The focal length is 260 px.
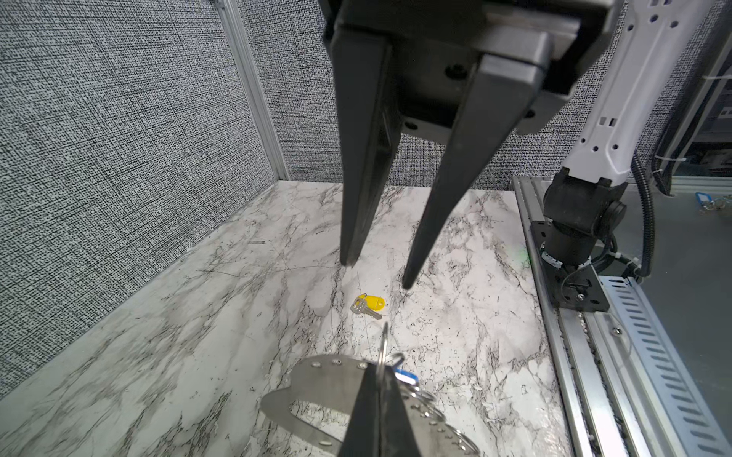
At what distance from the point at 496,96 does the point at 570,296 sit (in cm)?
40.0

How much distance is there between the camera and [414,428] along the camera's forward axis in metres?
0.147

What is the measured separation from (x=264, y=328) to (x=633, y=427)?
0.459 metres

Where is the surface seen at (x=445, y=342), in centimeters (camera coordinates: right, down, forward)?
(9.3, 13.6, 34.9)

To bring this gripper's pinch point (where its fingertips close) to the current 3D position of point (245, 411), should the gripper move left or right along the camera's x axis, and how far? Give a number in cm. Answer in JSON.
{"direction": "left", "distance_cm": 15.8}

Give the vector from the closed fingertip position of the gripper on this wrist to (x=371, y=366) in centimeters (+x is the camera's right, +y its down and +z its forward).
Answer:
(-0.1, -0.7, -0.4)

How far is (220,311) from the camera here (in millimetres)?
432

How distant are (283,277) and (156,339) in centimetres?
20.6

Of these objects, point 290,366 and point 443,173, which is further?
point 290,366

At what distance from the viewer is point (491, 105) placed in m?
0.079

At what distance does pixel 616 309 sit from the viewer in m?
0.358

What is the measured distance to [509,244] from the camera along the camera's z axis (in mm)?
487

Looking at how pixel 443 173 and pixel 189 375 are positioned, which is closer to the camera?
pixel 443 173

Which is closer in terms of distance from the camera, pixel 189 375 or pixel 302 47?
pixel 189 375

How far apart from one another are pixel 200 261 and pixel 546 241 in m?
0.670

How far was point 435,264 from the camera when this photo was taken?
46.4 cm

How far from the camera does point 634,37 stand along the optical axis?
0.267 meters

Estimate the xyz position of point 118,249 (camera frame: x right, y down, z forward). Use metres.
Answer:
(-0.503, 0.025, 0.496)

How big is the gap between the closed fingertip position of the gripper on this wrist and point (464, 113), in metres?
0.093

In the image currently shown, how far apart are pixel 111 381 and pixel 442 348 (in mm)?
462

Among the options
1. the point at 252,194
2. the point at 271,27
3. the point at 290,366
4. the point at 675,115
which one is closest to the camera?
the point at 290,366

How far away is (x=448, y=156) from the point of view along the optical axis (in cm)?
8.5

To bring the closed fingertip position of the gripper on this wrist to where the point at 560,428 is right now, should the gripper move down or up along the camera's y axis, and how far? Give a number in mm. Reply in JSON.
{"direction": "down", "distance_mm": 136}

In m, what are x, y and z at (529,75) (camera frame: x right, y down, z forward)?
(0.045, -0.044, 0.075)

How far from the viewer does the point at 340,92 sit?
0.088 m

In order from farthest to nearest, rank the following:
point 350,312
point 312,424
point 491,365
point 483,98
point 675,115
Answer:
1. point 675,115
2. point 350,312
3. point 491,365
4. point 312,424
5. point 483,98

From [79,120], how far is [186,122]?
18.6 centimetres
